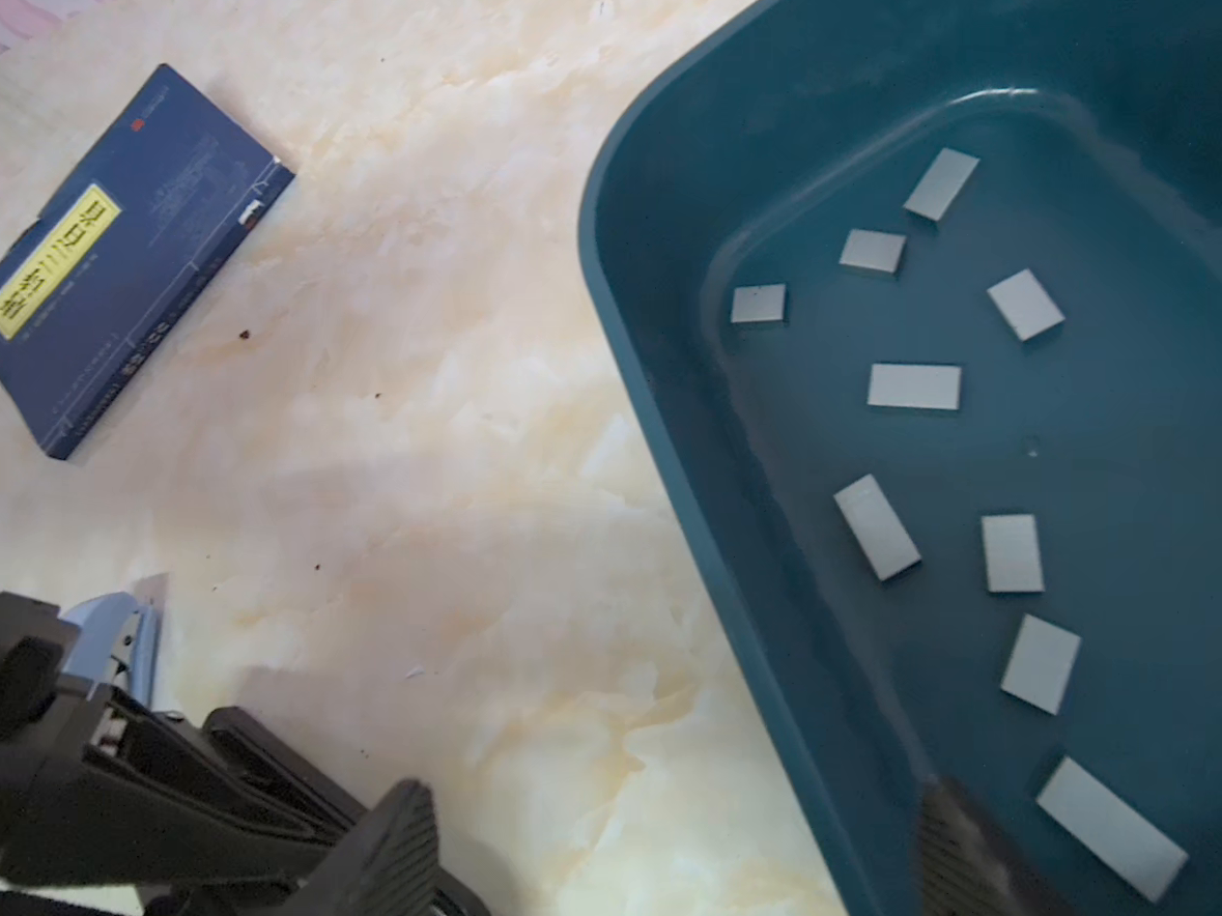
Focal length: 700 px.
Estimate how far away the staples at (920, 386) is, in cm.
19.2
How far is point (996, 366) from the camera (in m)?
0.199
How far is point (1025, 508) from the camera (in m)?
0.184
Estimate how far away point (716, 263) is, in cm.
24.0
